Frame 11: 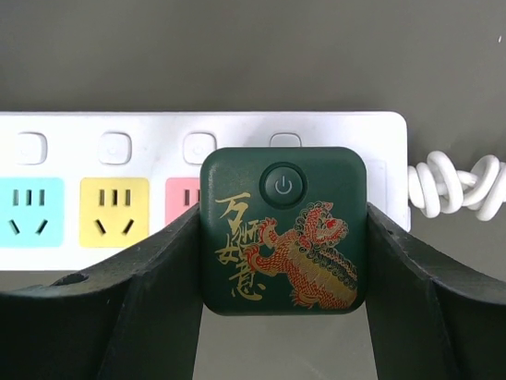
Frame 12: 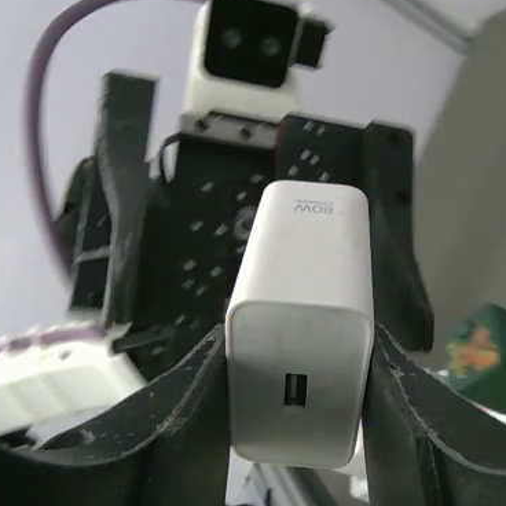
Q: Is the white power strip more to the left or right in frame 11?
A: right
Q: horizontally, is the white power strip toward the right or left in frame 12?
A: left
